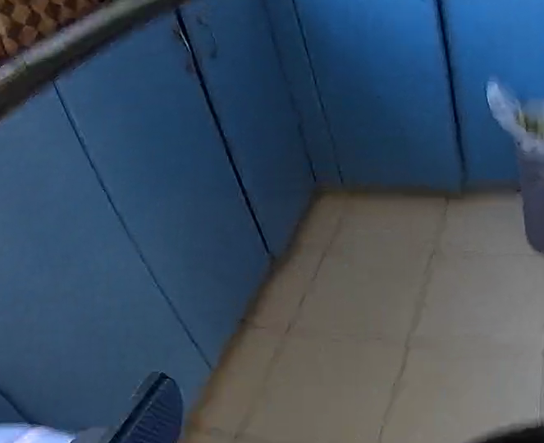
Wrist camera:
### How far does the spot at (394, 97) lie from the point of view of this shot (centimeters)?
~128.9 centimeters

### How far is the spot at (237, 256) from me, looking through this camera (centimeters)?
~122.2 centimeters

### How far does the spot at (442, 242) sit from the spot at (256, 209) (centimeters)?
~49.3 centimeters

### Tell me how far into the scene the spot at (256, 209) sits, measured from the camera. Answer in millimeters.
~1286 millimeters

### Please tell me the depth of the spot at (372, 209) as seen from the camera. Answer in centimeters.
~148.7 centimeters

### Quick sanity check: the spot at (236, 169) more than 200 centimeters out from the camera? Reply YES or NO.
NO

